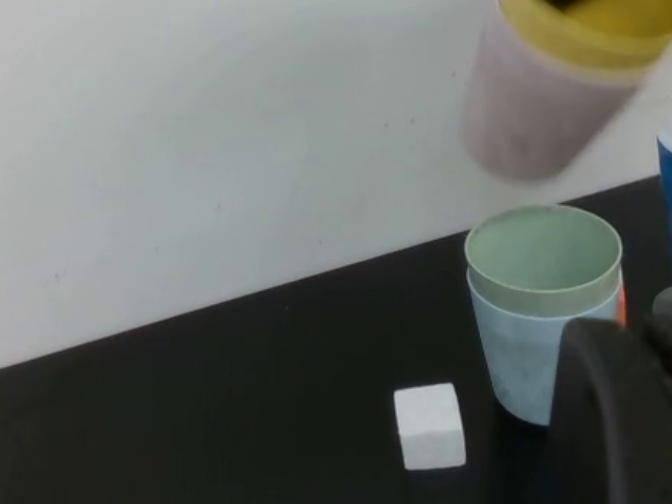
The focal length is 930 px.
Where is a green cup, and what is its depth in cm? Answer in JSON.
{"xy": [545, 258], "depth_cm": 53.9}
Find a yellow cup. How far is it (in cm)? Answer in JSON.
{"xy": [608, 14], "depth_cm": 37.5}
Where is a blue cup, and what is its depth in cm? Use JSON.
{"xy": [518, 360], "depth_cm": 49.9}
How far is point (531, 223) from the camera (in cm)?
53.9
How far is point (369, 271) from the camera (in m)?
0.694
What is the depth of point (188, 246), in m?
0.661
